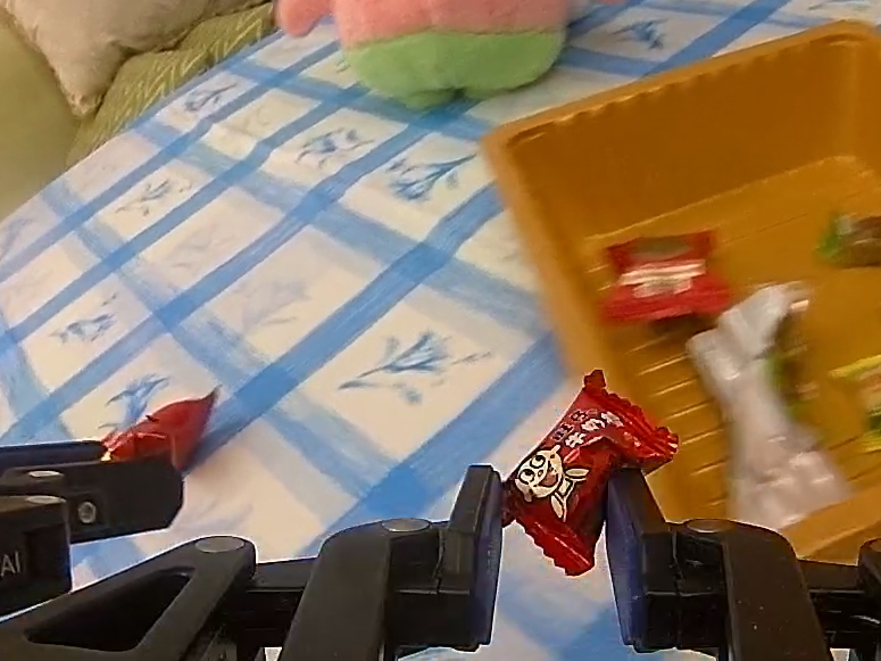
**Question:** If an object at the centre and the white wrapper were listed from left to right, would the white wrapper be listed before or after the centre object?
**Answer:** after

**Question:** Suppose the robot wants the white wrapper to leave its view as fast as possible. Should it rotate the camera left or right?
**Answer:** left

